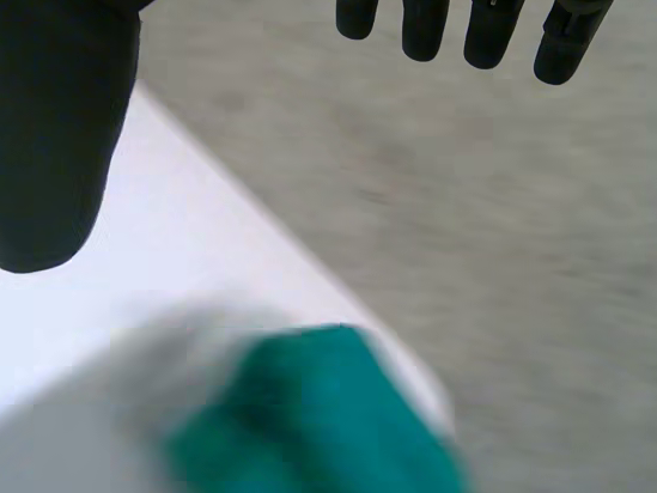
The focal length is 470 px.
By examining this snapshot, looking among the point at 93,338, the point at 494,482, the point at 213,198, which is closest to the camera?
the point at 93,338

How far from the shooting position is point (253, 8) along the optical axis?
0.549 m

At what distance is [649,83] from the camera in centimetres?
49.2

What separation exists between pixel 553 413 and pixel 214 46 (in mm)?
621

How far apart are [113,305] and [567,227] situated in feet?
1.590

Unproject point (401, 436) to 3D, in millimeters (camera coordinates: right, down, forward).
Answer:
(50, 129, 324)

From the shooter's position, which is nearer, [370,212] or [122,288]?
[122,288]

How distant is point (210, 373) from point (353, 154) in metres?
0.344

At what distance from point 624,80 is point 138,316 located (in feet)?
1.745

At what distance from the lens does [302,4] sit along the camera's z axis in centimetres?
53.8

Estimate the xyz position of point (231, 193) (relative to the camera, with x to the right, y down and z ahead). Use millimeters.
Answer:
(-116, -64, 567)

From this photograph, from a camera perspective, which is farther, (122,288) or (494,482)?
(494,482)

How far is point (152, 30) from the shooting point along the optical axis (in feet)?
1.893

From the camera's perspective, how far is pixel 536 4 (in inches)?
19.45

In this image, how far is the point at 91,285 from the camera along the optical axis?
0.911ft

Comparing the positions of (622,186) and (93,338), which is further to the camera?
(622,186)

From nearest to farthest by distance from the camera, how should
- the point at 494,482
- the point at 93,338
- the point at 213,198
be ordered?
1. the point at 93,338
2. the point at 213,198
3. the point at 494,482

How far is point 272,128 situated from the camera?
0.577 m

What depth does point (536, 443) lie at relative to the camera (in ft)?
1.988

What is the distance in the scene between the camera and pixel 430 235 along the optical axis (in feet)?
1.875

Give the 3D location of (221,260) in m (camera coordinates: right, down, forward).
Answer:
(-0.094, 0.012, 0.421)

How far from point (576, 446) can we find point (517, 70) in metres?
0.470

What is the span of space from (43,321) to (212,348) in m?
0.109
